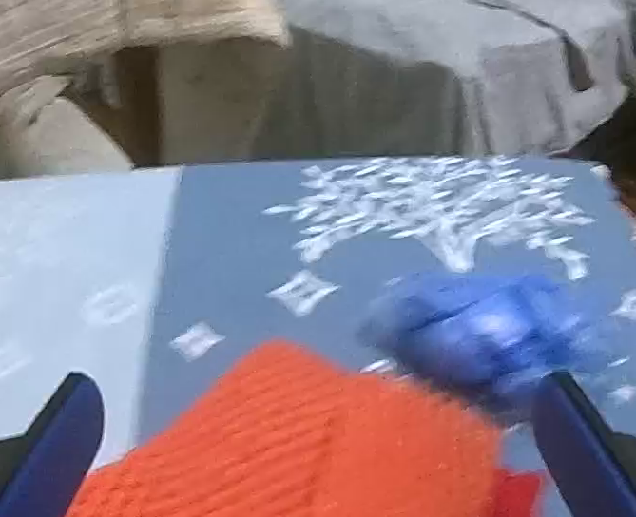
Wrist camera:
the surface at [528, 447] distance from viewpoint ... 23.0 centimetres
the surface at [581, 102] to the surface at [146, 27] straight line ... 89.9 centimetres
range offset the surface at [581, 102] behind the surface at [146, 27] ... 51.0 centimetres
